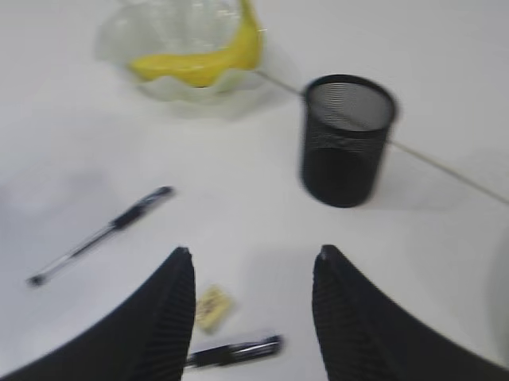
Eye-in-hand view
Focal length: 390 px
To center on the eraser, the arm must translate left.
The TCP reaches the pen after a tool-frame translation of 11 mm to the left, 167 mm down and 112 mm forward.
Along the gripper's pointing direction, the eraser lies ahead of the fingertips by 140 mm.
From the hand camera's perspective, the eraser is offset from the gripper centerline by 150 mm down.
